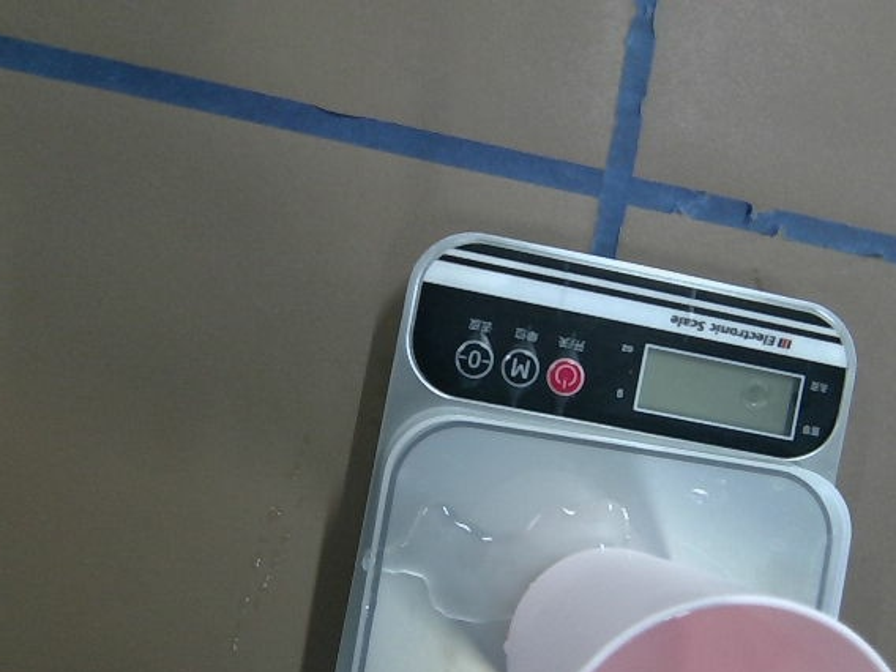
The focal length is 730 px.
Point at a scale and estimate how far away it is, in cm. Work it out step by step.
Position in the image: (582, 403)
Opposite edges: (371, 489), (842, 578)
Span in the image = sqrt((842 - 371)^2 + (578 - 489)^2) = 479 px
Real span ≈ 14.6 cm
Distance from the camera = focal length * real span / span in the image = 730 * 14.6 / 479 = 22.3 cm
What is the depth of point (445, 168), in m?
0.244
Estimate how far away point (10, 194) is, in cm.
22.8
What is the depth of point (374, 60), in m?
0.240
